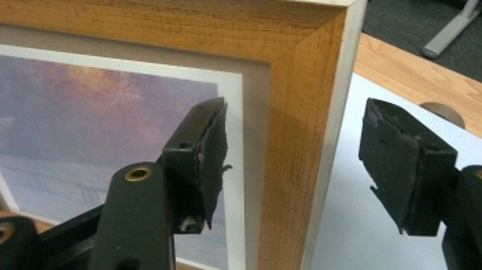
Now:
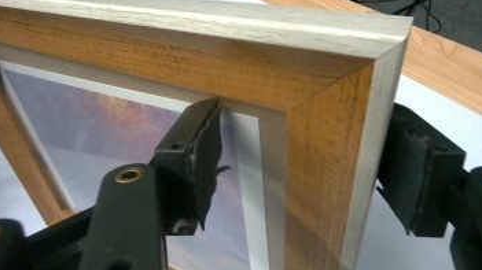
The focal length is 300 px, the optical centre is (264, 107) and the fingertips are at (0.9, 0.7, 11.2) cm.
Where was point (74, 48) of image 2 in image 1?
[49, 15]
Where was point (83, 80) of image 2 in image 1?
[50, 51]
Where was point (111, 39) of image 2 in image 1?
[99, 2]
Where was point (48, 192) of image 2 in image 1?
out of view
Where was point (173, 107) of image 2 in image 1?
[157, 72]
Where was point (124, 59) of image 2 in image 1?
[110, 24]
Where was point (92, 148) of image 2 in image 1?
[52, 128]
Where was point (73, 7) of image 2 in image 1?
out of view
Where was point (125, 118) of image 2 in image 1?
[100, 89]
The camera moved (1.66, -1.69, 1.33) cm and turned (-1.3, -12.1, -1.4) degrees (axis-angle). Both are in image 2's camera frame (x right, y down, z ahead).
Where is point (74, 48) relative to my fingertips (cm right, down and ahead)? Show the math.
In image 1: (49, 15)
Lens distortion: small
Corrected for the turn = (49, 15) rotated by (1.3, 12.1, 1.4) degrees = (134, 14)
Shift in x = 134 - 74 = 60 px
Pixels from centre = 134 - 264 = -130 px
Depth = (focal length × move right - pixels from centre × move ahead) / shift = (300 × 1.66 - (-130) × 1.33) / 60 = (498 - (-172.9)) / 60 = 670.9 / 60 = 11.2 cm
Right of the camera = (x - centre x) × depth / focal length = (74 - 264) × 11.2 / 300 = -7.1 cm
Down from the camera = (y - centre y) × depth / focal length = (48 - 107) × 11.2 / 300 = -2.2 cm
Offset = (right, down, depth) - fingertips = (-7.1, -2.2, 11.2) - (0.9, 0.7, 11.2) = (-8.0, -2.9, 0.0) cm
Would the fingertips close on that exact spot? no
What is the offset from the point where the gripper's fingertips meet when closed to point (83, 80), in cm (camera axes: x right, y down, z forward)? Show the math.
In image 1: (50, 51)
Lens distortion: small
Corrected for the turn = (50, 51) rotated by (1.3, 12.1, 1.4) degrees = (135, 47)
Shift in x = 135 - 83 = 52 px
Pixels from centre = 135 - 264 = -129 px
Depth = (focal length × move right - pixels from centre × move ahead) / shift = (300 × 1.66 - (-129) × 1.33) / 52 = (498 - (-171.57)) / 52 = 669.57 / 52 = 12.9 cm
Right of the camera = (x - centre x) × depth / focal length = (83 - 264) × 12.9 / 300 = -7.8 cm
Down from the camera = (y - centre y) × depth / focal length = (80 - 107) × 12.9 / 300 = -1.2 cm
Offset = (right, down, depth) - fingertips = (-7.8, -1.2, 12.9) - (0.9, 0.7, 11.2) = (-8.7, -1.9, 1.7) cm
Would the fingertips close on that exact spot? no
